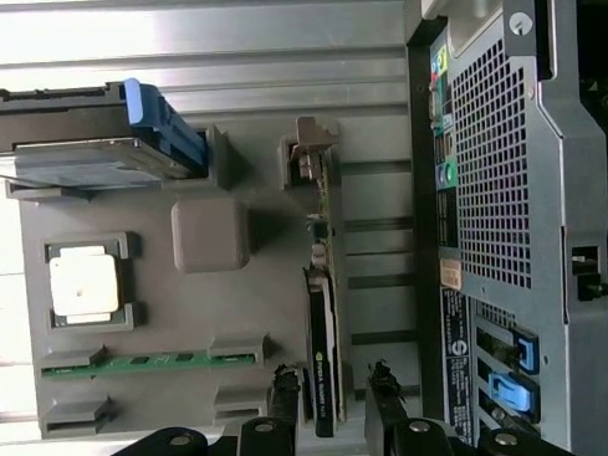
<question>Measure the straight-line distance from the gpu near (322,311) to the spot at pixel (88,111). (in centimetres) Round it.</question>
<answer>Approximately 15 centimeters.</answer>
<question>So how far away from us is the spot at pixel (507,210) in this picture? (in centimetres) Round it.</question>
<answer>Approximately 22 centimeters.</answer>
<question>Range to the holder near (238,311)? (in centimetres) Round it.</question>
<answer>Approximately 34 centimeters.</answer>
